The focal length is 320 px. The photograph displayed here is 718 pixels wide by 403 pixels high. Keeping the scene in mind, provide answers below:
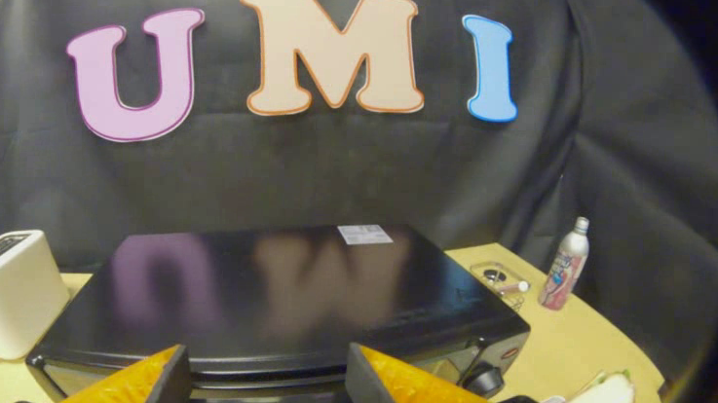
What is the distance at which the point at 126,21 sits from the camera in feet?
1.269

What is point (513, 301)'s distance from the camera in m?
0.424

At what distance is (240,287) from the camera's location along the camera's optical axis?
0.638 feet

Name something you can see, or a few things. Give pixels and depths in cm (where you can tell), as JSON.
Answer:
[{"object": "white slot toaster", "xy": [3, 292]}, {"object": "toaster oven", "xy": [269, 293], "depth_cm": 19.2}, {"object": "small clear container", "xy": [501, 277]}, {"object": "upright spray bottle", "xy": [566, 262]}]

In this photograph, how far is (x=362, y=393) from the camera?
108mm

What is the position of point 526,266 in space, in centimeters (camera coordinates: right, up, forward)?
(39.2, -15.2, 64.4)

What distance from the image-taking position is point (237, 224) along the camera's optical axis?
1.904ft

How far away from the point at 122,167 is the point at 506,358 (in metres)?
0.650

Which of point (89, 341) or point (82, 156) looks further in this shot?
point (82, 156)

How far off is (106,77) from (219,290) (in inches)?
21.41

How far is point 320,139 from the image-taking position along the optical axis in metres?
0.577

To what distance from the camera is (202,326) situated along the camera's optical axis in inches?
5.88

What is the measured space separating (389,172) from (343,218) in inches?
5.54

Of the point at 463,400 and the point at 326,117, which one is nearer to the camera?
the point at 463,400

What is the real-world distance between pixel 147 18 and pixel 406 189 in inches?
25.53

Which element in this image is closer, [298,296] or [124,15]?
[298,296]

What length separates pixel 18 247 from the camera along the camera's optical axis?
23.2 cm

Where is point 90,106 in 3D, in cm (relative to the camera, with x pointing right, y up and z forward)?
(-48.0, 22.7, 41.6)
